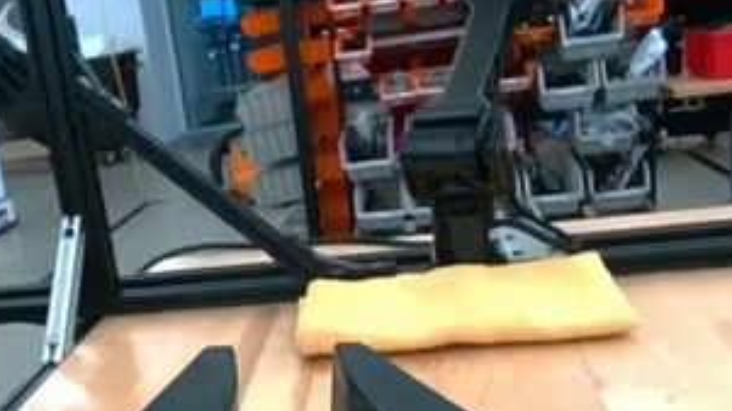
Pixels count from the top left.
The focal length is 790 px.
### 1 meter — is the surface at 448,44 closer than that to the camera? Yes or no?
no

### Say the depth of the surface at 222,54.
approx. 5.29 meters

### Let me know the depth of the surface at 334,20.
approx. 2.48 meters

### How far is the surface at 314,288 from me, looking through this camera?
approx. 0.69 meters

### Along the viewing direction, how far away is the surface at 147,351?
approx. 0.66 meters

### how far past the surface at 592,305 is the surface at 271,59, depth-wise
approx. 2.16 meters

### What is the true 3D distance from the surface at 271,59 to the surface at 314,288?
approx. 2.20 meters

### What distance is there between the surface at 592,305 and the surface at 334,20?
approx. 1.99 meters

